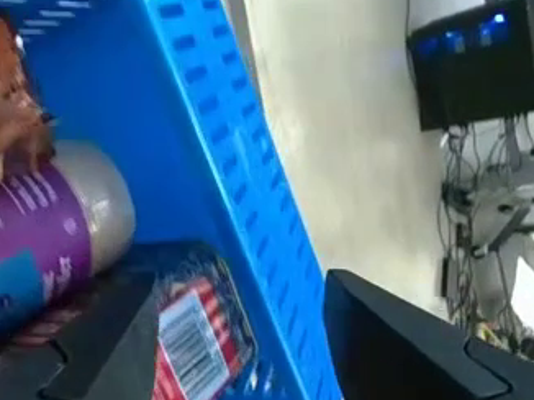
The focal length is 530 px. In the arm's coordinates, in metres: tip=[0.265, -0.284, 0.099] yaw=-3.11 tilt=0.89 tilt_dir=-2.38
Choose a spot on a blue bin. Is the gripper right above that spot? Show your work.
Blue bin: pixel (207, 163)
Spot straight below the gripper: (105, 299)
Error right in the picture ≈ -0.010 m, after correcting for the viewing angle (in raw pixels, the point is right of the landing spot)
Error up in the picture ≈ 0.027 m
Picture right, in the arm's axes = (cos(yaw), sin(yaw)) = (cos(-3.11), sin(-3.11)) = (-1.000, -0.032)
Picture up, in the arm's axes = (-sin(yaw), cos(yaw)) = (0.032, -1.000)
Move = error right × picture right + error up × picture up = -0.010 × (-1.000, -0.032) + 0.027 × (0.032, -1.000) = (0.011, -0.027) m
New position = tip + move = (0.265, -0.284) + (0.011, -0.027) = (0.276, -0.311) m
Length of the move = √(0.011² + (-0.027)²) = 0.029 m
Lined up (within 0.02 m)? 0.029 ≥ 0.02, so no
